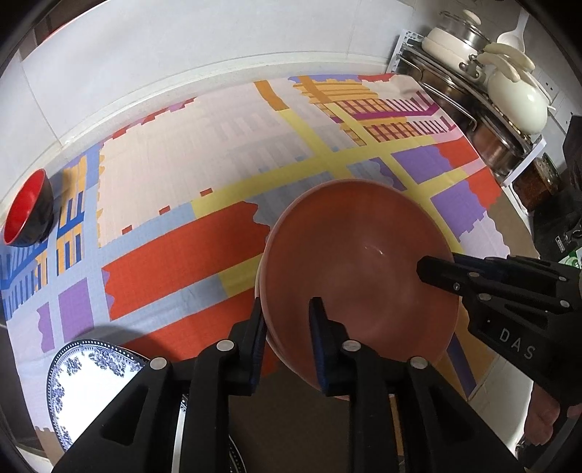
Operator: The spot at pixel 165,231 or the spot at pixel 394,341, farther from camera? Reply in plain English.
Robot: Depth comparison of the spot at pixel 165,231 and the spot at pixel 394,341: the farther is the spot at pixel 165,231.
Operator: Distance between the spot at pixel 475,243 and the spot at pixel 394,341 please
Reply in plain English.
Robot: The distance from the spot at pixel 475,243 to the spot at pixel 394,341 is 21.9 centimeters.
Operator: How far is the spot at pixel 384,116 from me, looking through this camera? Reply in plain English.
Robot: The distance from the camera to the spot at pixel 384,116 is 32.4 centimeters.
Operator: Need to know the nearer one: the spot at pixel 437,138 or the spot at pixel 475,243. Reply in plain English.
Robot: Of the spot at pixel 437,138 and the spot at pixel 475,243, nearest the camera position is the spot at pixel 475,243.
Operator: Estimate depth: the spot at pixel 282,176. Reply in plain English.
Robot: Judging by eye, the spot at pixel 282,176 is 23.9 centimeters from the camera.
